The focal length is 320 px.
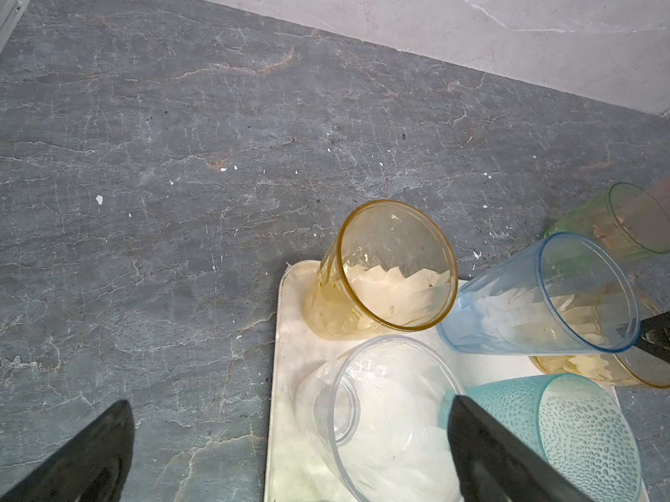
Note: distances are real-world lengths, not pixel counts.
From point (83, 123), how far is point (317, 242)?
288mm

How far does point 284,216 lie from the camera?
35.6cm

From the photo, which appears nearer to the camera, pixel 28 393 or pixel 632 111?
pixel 28 393

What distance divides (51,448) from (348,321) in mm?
245

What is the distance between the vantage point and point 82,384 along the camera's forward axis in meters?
0.240

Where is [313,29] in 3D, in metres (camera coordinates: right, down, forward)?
(-0.036, -0.322, 0.484)

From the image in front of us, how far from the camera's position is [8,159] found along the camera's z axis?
0.276 meters

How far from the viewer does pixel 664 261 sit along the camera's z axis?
543 millimetres

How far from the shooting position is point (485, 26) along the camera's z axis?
53.5 cm

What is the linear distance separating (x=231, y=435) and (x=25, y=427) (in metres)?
0.158

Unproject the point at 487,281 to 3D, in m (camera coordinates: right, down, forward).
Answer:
(0.129, 0.024, 0.298)

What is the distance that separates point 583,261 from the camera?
11.17 inches

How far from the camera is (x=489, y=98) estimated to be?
21.91 inches

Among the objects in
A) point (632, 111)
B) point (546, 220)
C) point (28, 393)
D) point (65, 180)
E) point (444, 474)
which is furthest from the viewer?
point (632, 111)

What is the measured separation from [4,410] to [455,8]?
2.291ft

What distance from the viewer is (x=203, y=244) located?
1.028 ft

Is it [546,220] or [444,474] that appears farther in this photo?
[546,220]

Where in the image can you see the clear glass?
(379, 431)
